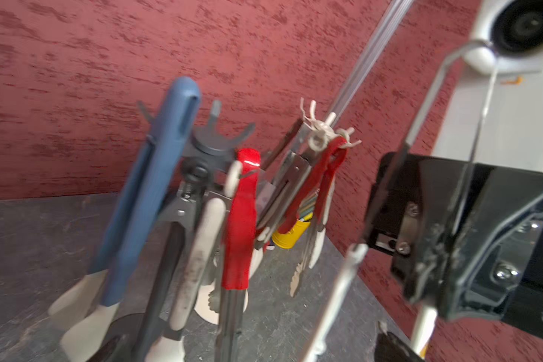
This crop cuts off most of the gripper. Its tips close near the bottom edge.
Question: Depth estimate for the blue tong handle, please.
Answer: 0.158 metres

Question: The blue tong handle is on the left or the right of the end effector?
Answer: left

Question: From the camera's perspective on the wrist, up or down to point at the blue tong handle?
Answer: up

